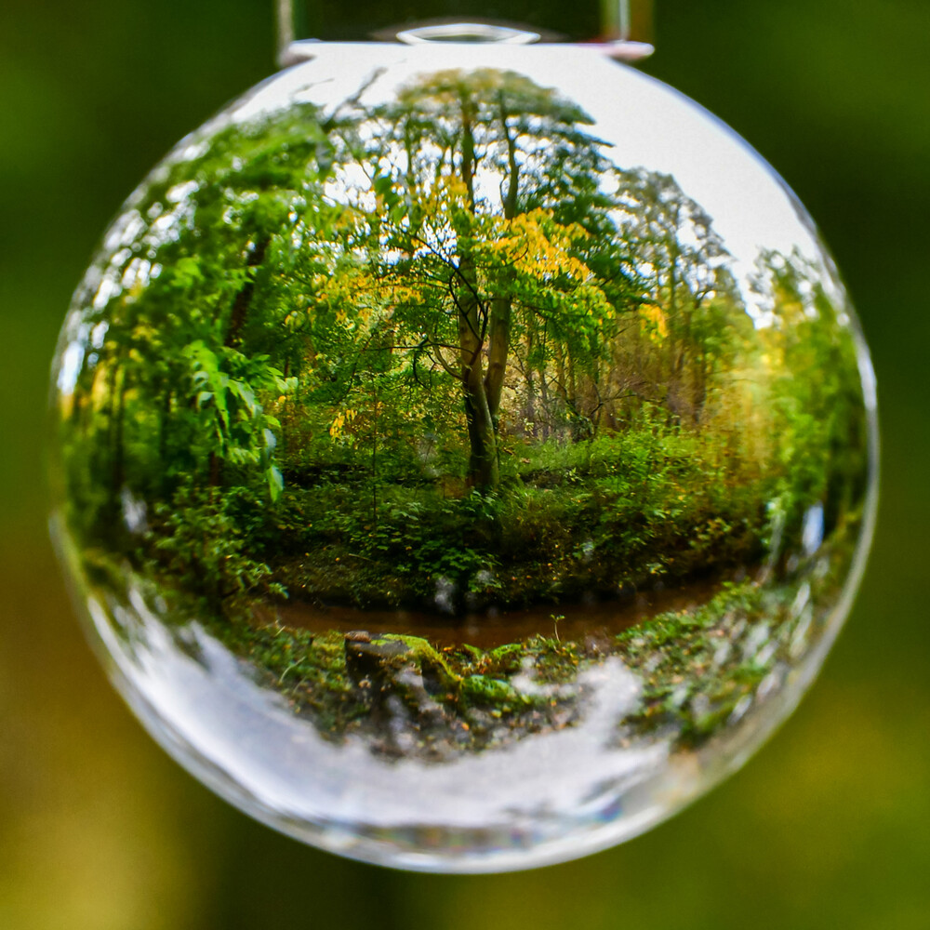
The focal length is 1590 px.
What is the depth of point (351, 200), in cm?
14.8
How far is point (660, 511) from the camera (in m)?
0.151
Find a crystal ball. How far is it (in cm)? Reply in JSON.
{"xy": [460, 451], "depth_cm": 14.4}
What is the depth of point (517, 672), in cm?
15.0
